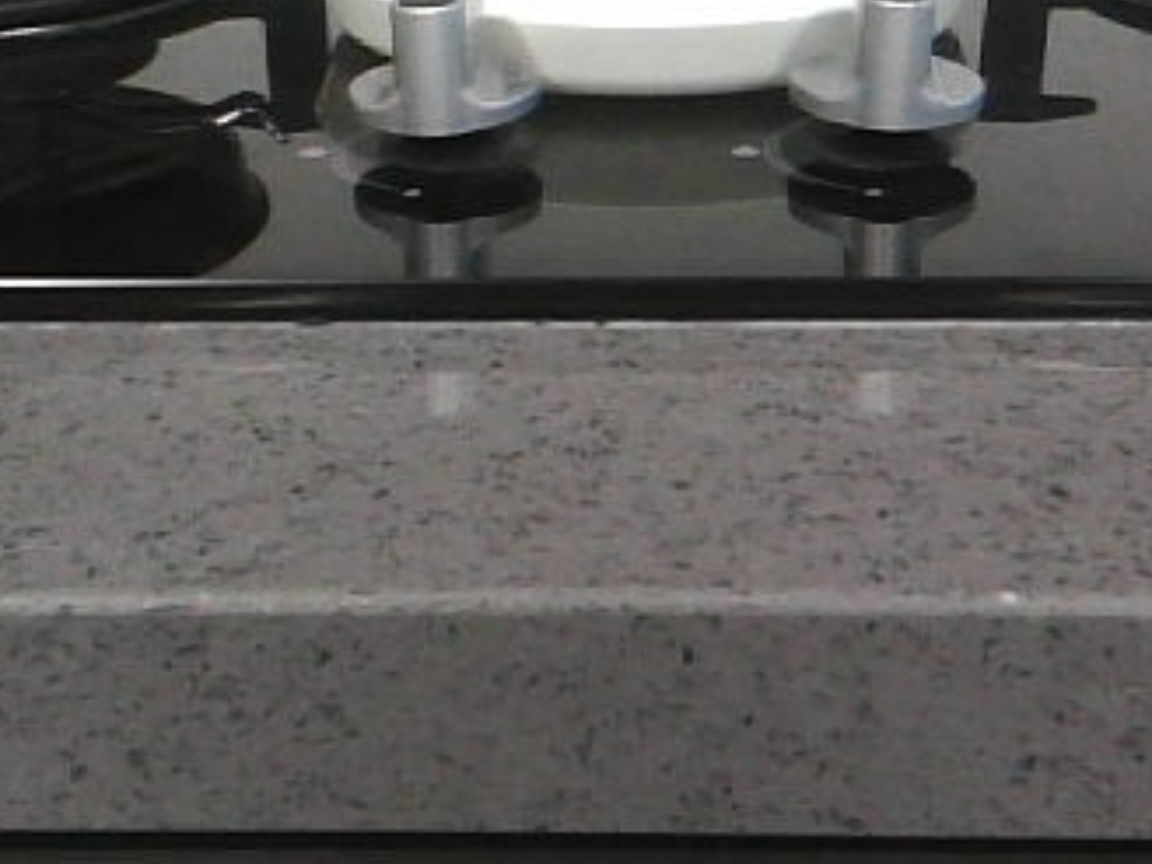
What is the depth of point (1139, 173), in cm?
83.5
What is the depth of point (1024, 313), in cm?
31.0
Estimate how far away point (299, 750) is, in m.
0.242
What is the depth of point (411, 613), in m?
0.234
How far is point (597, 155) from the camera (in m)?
0.401
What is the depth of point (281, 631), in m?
0.235
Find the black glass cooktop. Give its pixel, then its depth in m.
(561, 85), 0.397 m
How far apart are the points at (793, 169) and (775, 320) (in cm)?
9.8
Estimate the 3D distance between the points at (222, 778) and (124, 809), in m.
0.016
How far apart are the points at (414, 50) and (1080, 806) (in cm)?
19.1
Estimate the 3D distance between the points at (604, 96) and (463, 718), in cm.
19.2
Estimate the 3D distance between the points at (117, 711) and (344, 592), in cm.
3.8
